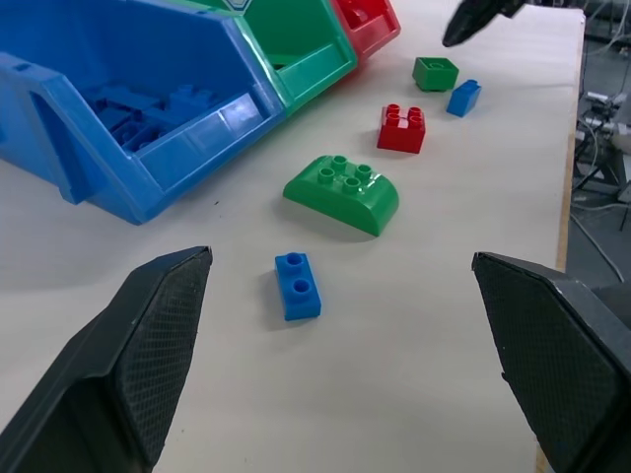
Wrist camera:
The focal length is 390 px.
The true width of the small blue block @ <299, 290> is 16 mm.
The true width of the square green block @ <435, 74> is 42 mm.
